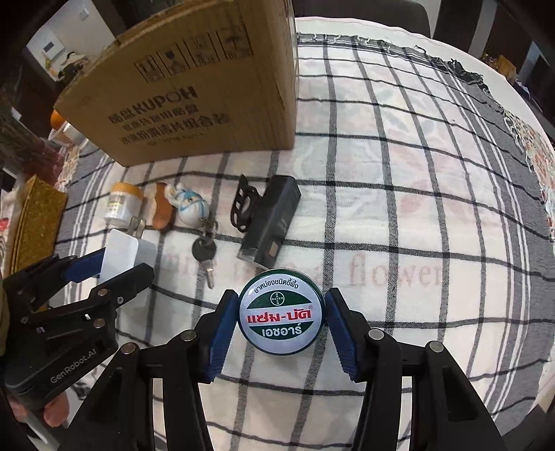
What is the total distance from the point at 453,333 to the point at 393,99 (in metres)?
0.268

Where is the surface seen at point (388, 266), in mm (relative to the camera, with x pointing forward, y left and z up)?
(152, -84, -22)

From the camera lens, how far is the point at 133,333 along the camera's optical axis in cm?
16.3

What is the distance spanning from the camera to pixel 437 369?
4.9 cm

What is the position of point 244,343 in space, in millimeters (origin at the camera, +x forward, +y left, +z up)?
(151, 28, -81)

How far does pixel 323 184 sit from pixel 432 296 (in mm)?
134

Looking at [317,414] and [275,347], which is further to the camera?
[317,414]

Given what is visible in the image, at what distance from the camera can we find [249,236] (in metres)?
0.146

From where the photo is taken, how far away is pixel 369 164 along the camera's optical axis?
0.177 metres

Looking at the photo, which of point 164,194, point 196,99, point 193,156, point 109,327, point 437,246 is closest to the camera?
point 109,327

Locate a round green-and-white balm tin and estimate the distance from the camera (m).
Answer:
(282, 314), 0.105 m

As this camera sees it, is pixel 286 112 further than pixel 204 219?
No

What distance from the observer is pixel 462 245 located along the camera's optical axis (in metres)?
0.145

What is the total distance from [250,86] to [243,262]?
13.2 centimetres

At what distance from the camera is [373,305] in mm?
146

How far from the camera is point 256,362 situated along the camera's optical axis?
0.478 ft

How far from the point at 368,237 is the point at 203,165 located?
172 millimetres

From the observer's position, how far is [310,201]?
175 mm
